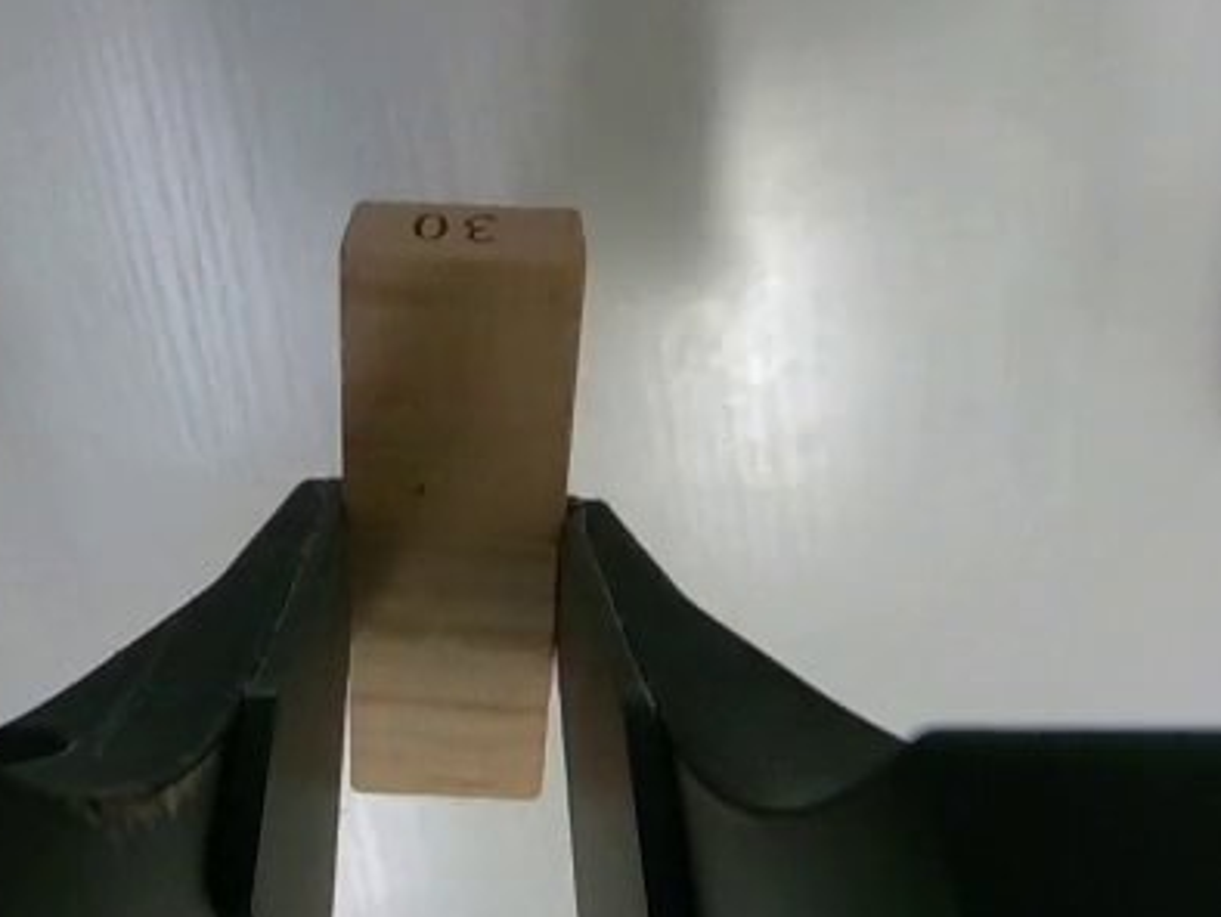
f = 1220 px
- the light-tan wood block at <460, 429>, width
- 0.023 meters
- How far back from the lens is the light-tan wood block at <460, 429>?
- 0.125 meters
